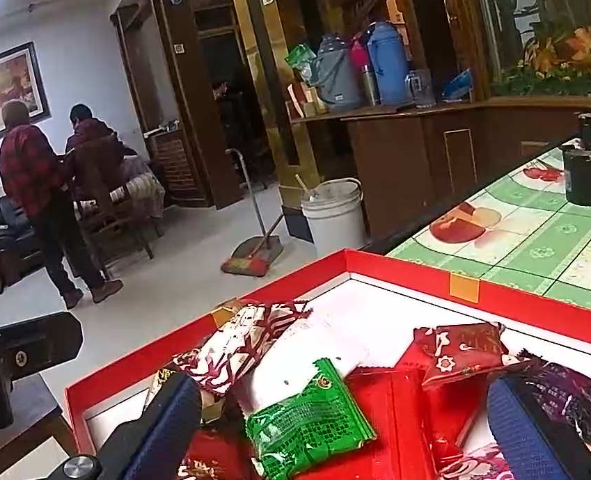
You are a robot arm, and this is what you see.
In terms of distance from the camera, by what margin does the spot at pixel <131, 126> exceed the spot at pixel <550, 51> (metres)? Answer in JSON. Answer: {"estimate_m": 3.76}
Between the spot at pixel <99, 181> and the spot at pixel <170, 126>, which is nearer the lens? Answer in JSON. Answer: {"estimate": "spot at pixel <99, 181>"}
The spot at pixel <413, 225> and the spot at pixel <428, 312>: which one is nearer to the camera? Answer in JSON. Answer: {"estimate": "spot at pixel <428, 312>"}
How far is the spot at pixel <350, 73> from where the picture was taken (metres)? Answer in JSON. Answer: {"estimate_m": 1.80}
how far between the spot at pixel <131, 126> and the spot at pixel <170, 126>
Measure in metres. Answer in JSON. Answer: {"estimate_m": 0.92}
